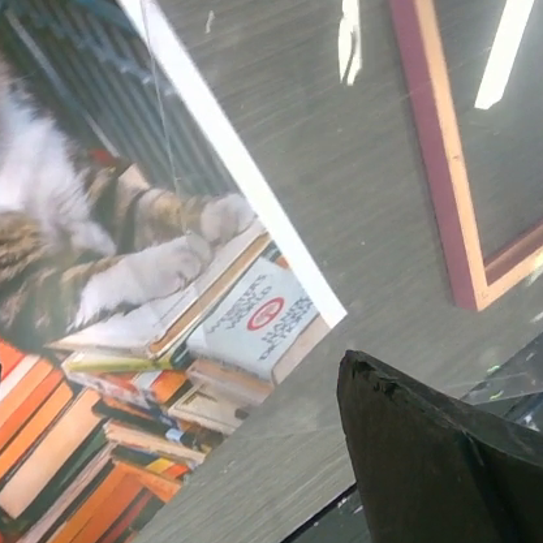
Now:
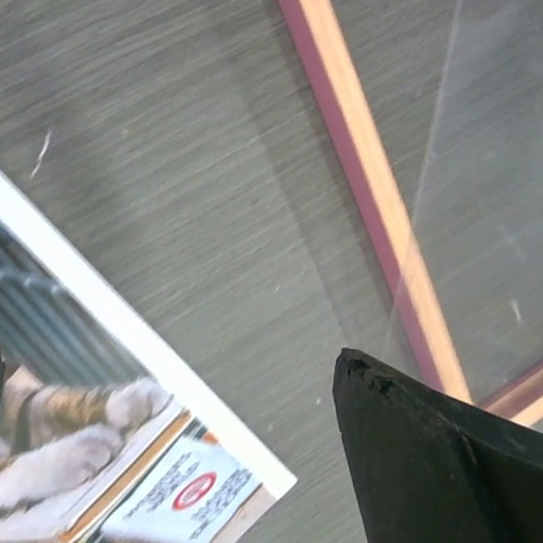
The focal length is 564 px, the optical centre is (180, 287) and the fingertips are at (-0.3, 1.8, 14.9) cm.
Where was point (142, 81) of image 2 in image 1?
out of view
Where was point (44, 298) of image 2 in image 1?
[158, 99]
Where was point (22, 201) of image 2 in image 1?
out of view
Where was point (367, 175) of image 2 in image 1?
[425, 45]
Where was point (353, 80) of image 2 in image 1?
out of view
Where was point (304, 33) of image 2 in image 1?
out of view
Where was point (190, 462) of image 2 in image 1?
[264, 285]
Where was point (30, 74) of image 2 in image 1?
out of view
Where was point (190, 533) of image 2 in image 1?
[259, 354]
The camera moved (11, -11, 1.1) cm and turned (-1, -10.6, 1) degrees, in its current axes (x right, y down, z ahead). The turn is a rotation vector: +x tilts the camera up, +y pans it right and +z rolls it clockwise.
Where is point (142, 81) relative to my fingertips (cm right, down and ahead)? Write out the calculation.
In image 1: out of view, so can't triangulate
Depth by eye ≈ 27.9 cm
Right of the camera = (x - centre x) × depth / focal length = (142 - 180) × 27.9 / 564 = -1.9 cm
Down from the camera = (y - centre y) × depth / focal length = (81 - 287) × 27.9 / 564 = -10.2 cm
From the fingertips = (right, down, depth) - fingertips = (-1.9, -10.2, 27.9) - (-0.3, 1.8, 14.9) = (-1.6, -12.0, 13.0) cm
Would closing now pinch that exact spot? no
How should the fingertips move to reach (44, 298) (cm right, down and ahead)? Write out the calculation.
In image 1: (158, 99)
Lens distortion: small
Corrected for the turn = (158, 99) rotated by (1, 10.6, -1) degrees = (260, 86)
Parallax in x = 260 - 44 = 216 px
Pixels from centre = 260 - 180 = 80 px
Depth = (focal length × move right - pixels from centre × move ahead) / parallax = (564 × 11 - 80 × 1.1) / 216 = (6204 - 88) / 216 = 6116 / 216 = 28.3 cm
Right of the camera = (x - centre x) × depth / focal length = (44 - 180) × 28.3 / 564 = -6.8 cm
Down from the camera = (y - centre y) × depth / focal length = (298 - 287) × 28.3 / 564 = 0.6 cm
From the fingertips = (right, down, depth) - fingertips = (-6.8, 0.6, 28.3) - (-0.3, 1.8, 14.9) = (-6.5, -1.2, 13.4) cm
Would closing now pinch that exact spot? no
